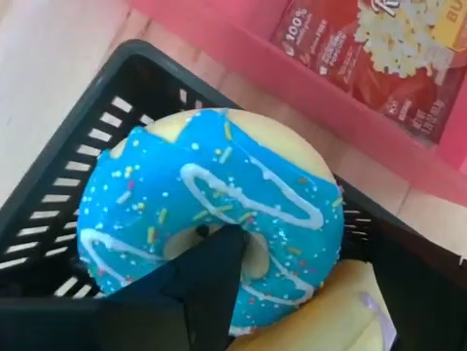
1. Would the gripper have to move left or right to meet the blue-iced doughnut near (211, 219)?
left
